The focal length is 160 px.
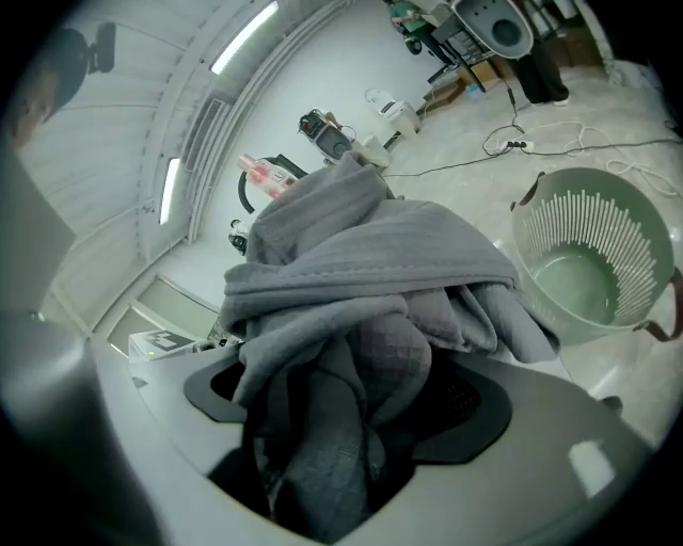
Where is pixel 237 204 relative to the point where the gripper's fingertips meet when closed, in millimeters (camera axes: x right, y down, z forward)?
(-2223, -1390, 2837)

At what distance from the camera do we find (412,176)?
1.294 m

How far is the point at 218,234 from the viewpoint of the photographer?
3.263 meters

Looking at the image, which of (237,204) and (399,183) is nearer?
(399,183)

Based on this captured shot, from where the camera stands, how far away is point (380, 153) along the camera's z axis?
2.038m

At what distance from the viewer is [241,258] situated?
3698mm

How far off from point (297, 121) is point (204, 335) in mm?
4190

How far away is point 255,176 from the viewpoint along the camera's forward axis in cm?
25.2

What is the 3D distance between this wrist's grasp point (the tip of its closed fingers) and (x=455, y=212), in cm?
93.1

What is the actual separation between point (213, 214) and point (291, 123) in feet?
8.383

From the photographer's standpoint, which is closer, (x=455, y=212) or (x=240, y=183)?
(x=240, y=183)

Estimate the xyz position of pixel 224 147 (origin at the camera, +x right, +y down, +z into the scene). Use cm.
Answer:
(-217.3, -220.3, 216.3)

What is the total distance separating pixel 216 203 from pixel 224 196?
28.1 centimetres

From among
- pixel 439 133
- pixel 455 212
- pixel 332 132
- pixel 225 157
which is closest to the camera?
pixel 455 212

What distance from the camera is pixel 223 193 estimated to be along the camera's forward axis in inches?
109.26

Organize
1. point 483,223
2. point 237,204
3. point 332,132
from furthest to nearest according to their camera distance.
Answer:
point 237,204 > point 332,132 > point 483,223

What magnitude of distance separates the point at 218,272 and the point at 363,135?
4089 millimetres

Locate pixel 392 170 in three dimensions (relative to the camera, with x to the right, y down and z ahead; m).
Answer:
(0.618, -1.217, 1.799)

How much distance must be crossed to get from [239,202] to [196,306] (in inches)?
90.55

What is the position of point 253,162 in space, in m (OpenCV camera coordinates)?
(-0.167, -0.196, 0.249)

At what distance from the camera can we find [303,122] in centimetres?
150.4

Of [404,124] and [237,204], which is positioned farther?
[237,204]

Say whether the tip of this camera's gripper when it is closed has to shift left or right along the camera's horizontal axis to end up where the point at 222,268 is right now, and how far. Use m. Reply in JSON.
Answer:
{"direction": "left", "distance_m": 2.809}

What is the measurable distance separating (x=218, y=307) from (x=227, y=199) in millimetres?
2256

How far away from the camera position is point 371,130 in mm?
2318

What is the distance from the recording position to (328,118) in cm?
149.3
